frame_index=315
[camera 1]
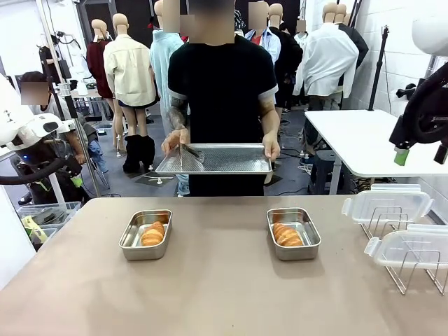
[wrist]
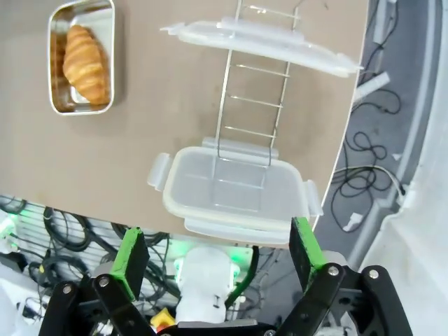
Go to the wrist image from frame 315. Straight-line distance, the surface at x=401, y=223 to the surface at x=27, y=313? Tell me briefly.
Estimated: 216 cm.
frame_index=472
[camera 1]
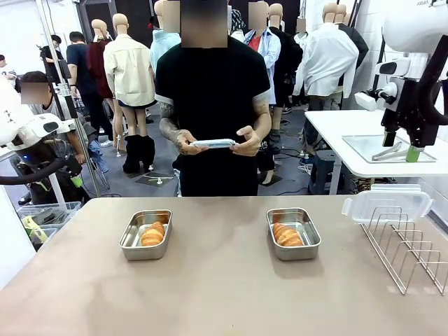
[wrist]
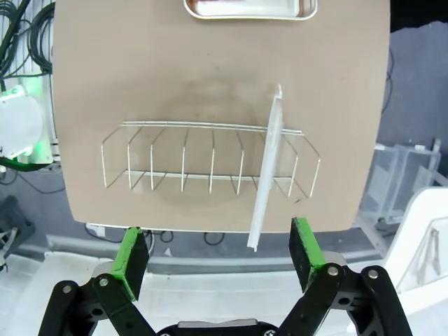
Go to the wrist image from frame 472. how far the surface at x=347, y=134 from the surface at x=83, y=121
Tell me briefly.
47 cm
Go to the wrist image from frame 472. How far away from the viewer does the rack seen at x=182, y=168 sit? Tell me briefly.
Somewhere near 43 cm.
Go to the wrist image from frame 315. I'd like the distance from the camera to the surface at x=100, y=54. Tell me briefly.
That's 36 cm.
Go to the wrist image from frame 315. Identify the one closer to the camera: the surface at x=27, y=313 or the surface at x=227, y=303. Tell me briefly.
The surface at x=227, y=303, I think.
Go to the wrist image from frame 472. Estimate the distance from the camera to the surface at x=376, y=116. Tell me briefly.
40 cm, roughly.
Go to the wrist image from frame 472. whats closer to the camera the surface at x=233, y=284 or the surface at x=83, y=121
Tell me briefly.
Should be the surface at x=83, y=121.
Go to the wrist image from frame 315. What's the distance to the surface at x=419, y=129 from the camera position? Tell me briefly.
129 cm from the camera.
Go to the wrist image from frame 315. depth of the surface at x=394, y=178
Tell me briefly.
Roughly 143 cm from the viewpoint.
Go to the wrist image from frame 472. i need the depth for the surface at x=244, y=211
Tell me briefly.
Looks like 46 cm.
